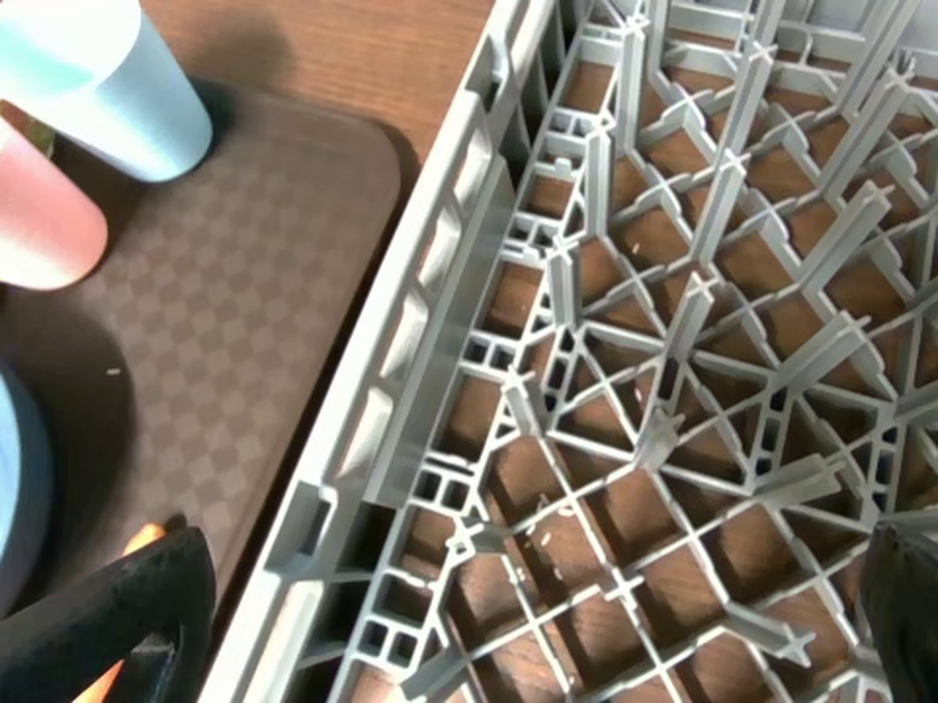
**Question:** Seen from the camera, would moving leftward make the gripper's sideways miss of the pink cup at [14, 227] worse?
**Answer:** no

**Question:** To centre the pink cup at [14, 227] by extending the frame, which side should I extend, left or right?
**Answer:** left

